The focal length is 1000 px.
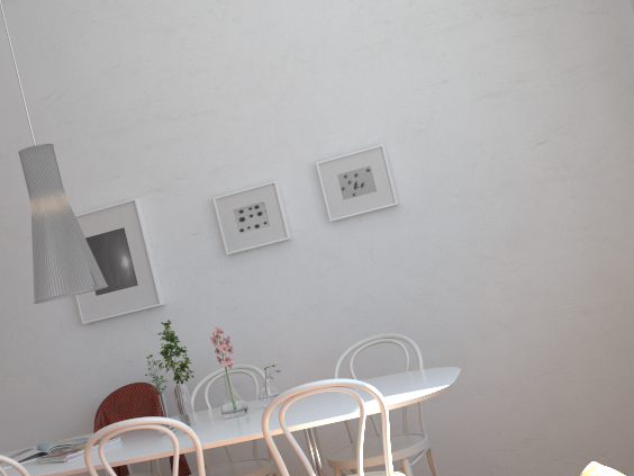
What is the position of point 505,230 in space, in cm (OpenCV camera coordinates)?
(81, -3, 440)

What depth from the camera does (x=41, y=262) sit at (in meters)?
3.84

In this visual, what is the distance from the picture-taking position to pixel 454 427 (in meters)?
4.46

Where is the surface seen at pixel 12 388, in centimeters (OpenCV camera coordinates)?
(-155, 77, 494)

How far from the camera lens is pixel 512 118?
4.39 m

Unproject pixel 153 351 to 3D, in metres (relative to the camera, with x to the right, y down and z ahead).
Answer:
(-0.79, 0.55, 4.77)

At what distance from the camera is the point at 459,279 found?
4.45 m

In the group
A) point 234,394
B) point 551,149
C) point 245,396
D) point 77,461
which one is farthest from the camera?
point 245,396

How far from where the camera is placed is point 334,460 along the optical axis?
3803 millimetres

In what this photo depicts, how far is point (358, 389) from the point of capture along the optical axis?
12.2ft

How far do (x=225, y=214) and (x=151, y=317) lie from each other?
636 mm

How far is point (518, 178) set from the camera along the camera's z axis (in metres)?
4.39

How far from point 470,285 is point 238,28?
1570mm

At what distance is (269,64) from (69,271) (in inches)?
58.6

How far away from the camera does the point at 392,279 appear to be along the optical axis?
14.8 feet

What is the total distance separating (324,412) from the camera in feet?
11.0

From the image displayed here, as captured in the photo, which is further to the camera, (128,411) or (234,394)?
(128,411)

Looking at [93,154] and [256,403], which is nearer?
[256,403]

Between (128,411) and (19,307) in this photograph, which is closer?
(128,411)

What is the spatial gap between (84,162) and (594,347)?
250 cm

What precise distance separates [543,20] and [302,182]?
122 cm

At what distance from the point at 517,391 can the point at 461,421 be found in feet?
0.92

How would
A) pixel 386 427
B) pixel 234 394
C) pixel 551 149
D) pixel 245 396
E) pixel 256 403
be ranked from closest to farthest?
pixel 386 427 < pixel 234 394 < pixel 256 403 < pixel 551 149 < pixel 245 396
